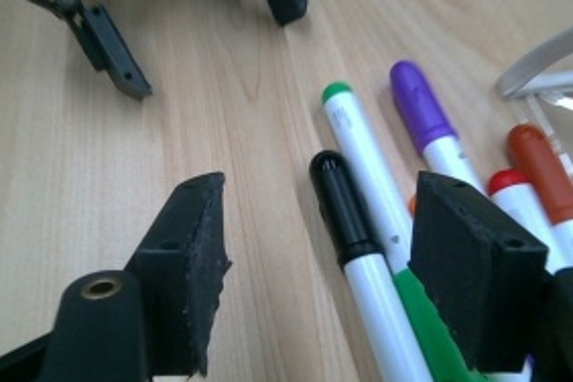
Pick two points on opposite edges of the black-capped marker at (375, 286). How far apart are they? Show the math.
Real size ≈ 1.4 cm
Opposite edges: (353, 295), (393, 280)
Apparent size = √((393 − 353)² + (295 − 280)²) = 43 px
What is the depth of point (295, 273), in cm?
16.3
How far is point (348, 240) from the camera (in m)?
0.16
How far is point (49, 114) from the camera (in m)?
0.20
